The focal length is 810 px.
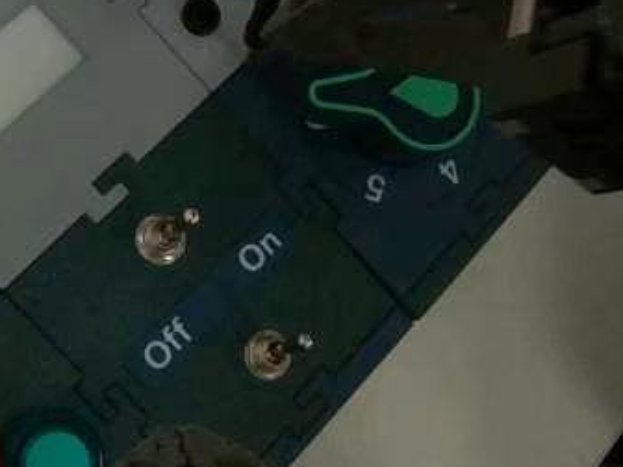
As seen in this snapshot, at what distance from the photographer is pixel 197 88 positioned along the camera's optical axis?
0.281 metres

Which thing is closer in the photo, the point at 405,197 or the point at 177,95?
the point at 177,95

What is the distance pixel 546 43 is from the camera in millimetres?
160

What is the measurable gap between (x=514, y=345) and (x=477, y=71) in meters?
0.245

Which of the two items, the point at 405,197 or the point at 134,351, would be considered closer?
the point at 134,351

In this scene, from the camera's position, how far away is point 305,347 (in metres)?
0.281

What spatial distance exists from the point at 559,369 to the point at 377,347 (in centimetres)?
16.5

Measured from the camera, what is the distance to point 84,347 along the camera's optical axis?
24.8 cm

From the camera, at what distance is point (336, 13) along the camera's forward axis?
0.203 meters

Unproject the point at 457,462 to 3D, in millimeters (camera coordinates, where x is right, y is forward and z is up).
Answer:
(67, 393, -109)

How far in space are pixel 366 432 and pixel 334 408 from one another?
9.2 centimetres

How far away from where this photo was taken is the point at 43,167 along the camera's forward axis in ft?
0.828

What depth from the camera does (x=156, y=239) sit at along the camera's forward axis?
265 millimetres

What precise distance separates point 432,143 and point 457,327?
0.136m

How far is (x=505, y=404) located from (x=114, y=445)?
8.82 inches

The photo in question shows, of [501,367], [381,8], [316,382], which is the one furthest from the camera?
[501,367]

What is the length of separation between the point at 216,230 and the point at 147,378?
0.056 m

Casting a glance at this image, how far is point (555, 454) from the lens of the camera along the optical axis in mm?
420

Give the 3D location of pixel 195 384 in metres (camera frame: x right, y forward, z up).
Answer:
(-0.038, 0.263, -0.050)

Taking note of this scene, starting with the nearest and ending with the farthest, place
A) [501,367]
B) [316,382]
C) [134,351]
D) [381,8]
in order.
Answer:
[381,8], [134,351], [316,382], [501,367]

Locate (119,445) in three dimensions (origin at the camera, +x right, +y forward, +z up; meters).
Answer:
(-0.061, 0.248, -0.068)

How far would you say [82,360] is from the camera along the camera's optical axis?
247 mm

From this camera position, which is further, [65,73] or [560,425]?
[560,425]
